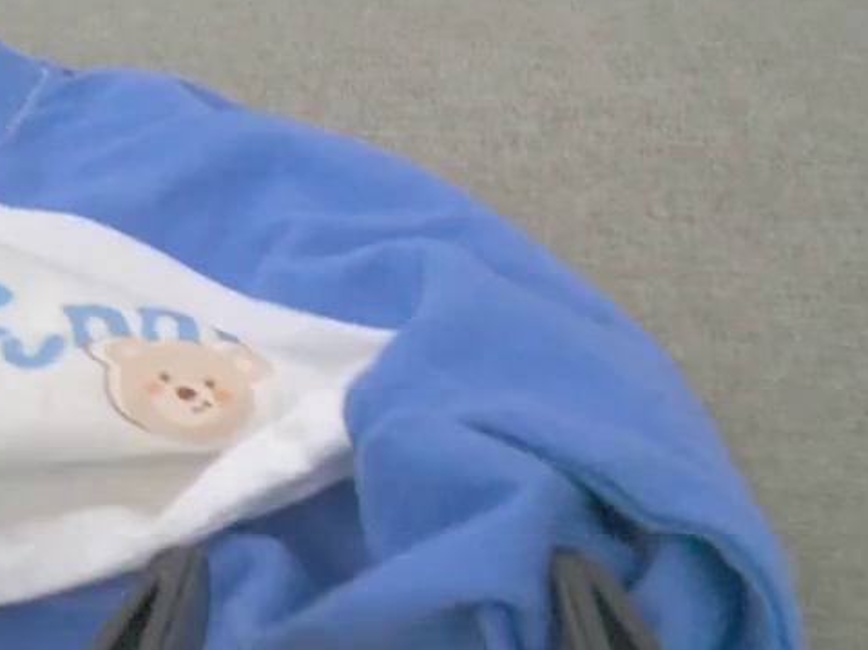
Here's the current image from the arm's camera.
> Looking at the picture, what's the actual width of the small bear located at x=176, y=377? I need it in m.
0.023 m
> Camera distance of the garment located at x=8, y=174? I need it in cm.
20.1 cm
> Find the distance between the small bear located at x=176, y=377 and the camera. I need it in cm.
14.8 cm
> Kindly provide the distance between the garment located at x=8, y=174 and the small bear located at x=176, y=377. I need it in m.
0.089 m
